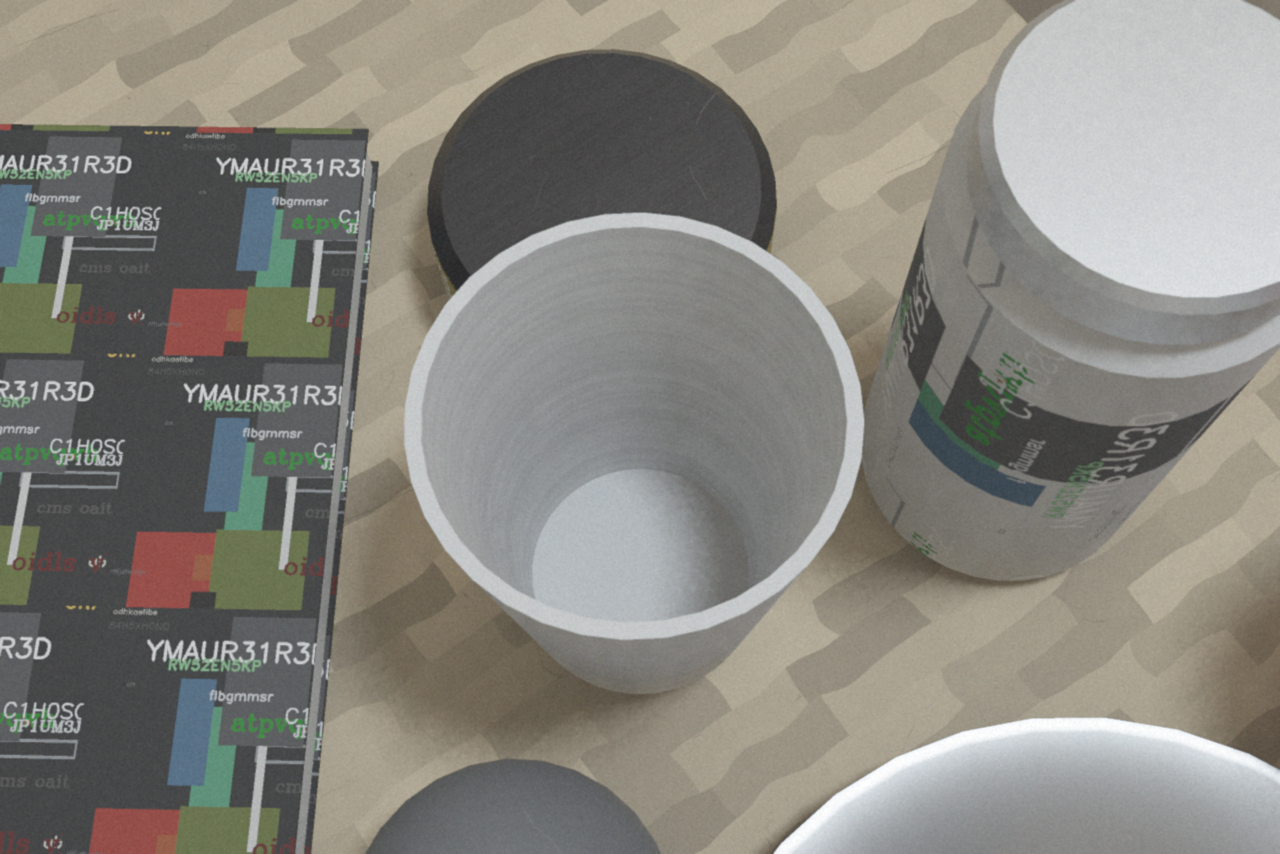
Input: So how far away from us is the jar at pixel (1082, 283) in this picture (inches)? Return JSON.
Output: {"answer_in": 9.4}
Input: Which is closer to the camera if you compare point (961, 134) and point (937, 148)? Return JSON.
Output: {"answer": "point (961, 134)"}
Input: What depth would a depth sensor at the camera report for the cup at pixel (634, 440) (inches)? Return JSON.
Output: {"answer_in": 14.4}
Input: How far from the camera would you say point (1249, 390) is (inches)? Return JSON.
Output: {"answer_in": 15.3}
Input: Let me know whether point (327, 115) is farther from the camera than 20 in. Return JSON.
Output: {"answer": false}
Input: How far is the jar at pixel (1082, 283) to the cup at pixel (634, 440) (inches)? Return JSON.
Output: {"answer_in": 5.7}
